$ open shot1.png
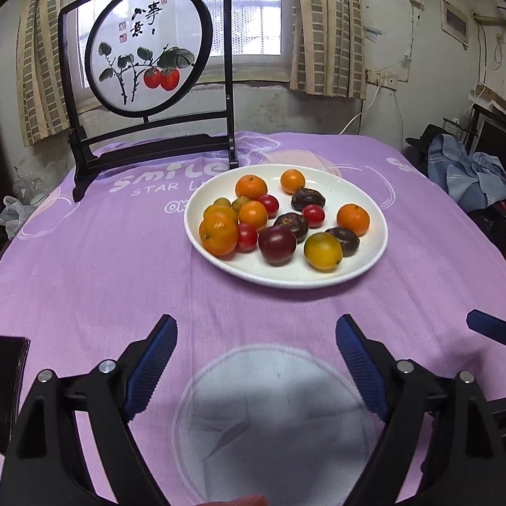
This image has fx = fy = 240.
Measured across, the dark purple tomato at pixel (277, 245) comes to 3.8 centimetres.
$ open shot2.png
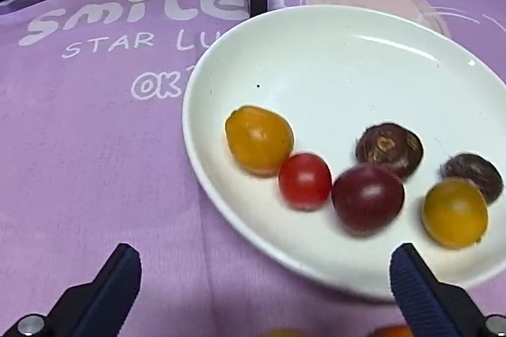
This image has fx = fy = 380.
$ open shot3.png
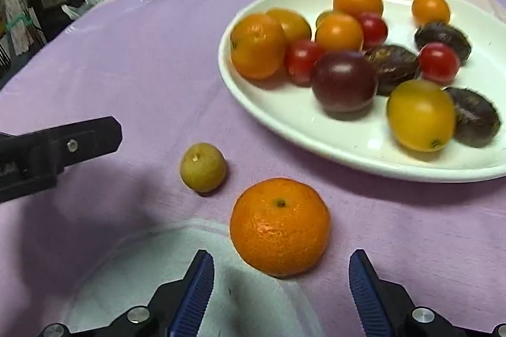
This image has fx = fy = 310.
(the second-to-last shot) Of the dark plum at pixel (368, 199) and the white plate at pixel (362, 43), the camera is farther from the white plate.
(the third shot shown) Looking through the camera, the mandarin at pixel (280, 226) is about 12.0 centimetres away.
